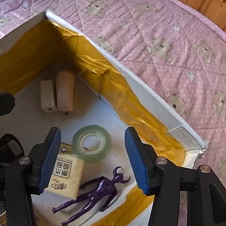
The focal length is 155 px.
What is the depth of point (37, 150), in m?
0.087
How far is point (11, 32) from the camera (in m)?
0.154
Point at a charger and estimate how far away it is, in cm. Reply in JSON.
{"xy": [47, 95], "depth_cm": 22.0}
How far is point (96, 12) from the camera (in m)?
0.331
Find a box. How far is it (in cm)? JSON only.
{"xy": [143, 84], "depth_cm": 12.3}
